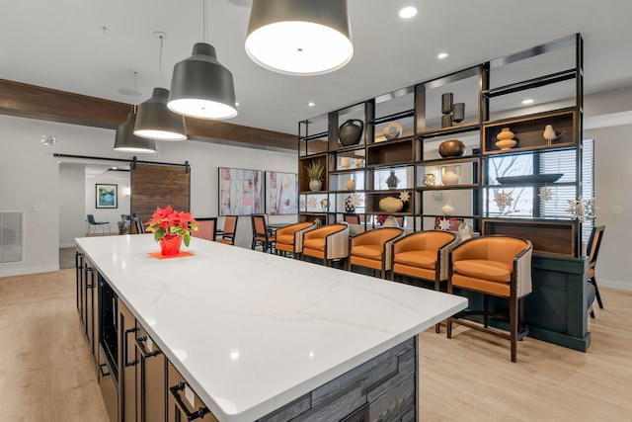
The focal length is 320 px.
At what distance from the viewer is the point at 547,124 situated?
10.3 ft

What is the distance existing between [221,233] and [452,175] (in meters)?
4.75

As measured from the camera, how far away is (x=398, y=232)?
399 cm

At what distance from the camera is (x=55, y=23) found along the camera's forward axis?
2.82 m

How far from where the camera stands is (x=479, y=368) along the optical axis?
242 centimetres

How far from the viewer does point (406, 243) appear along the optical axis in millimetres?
3615

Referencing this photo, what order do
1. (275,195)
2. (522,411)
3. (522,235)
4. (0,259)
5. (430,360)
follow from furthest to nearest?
(275,195)
(0,259)
(522,235)
(430,360)
(522,411)

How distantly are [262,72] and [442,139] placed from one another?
3.67 meters

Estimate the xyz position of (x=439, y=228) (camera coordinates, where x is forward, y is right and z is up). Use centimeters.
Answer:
(393, 154, -22)

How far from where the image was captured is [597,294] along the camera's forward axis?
147 inches

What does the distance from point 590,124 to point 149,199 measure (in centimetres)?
765

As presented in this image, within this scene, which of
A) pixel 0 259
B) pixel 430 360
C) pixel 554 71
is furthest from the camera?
pixel 0 259

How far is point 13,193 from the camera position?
5.31m

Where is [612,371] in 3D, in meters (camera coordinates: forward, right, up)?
(2.38, 2.23, -1.20)

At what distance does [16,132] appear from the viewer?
5324 millimetres

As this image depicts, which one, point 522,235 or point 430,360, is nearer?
point 430,360

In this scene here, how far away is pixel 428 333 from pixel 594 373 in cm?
123

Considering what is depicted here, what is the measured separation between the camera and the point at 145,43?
318cm

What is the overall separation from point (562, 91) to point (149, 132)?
5153 millimetres

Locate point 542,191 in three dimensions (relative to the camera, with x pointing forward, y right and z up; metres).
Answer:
(3.17, 2.27, 0.20)

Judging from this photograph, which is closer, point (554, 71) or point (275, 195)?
point (554, 71)

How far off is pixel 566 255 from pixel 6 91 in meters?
6.67
